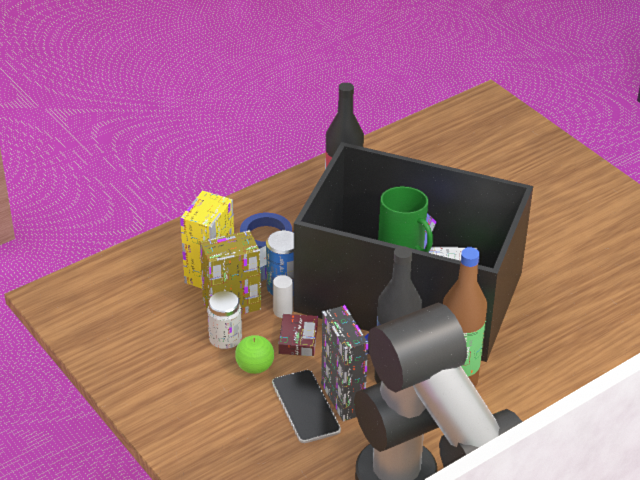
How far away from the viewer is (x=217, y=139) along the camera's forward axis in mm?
4418

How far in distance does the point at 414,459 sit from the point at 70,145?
2.239m

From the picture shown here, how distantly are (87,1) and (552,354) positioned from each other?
2.744m

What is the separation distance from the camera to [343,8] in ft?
16.321

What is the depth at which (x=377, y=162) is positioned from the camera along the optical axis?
9.358 ft

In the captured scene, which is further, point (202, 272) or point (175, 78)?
point (175, 78)

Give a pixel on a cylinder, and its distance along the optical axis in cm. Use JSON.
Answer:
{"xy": [282, 295], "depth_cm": 277.3}

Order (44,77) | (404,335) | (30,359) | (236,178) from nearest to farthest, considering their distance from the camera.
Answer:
1. (404,335)
2. (30,359)
3. (236,178)
4. (44,77)

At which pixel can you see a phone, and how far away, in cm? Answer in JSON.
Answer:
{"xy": [306, 406], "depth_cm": 262.9}

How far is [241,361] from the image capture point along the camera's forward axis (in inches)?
104.97

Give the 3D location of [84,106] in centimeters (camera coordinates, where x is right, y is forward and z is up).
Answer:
(-72.0, 453.6, 40.8)

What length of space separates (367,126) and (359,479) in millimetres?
2135

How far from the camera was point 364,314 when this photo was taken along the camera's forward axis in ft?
9.061

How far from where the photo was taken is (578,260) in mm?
2944

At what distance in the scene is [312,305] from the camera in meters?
2.795

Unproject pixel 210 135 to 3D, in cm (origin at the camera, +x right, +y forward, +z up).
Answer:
(-32.7, 443.2, 31.2)

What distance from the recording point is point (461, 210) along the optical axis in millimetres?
2854

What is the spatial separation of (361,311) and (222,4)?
8.016ft

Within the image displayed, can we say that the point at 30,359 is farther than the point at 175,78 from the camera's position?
No
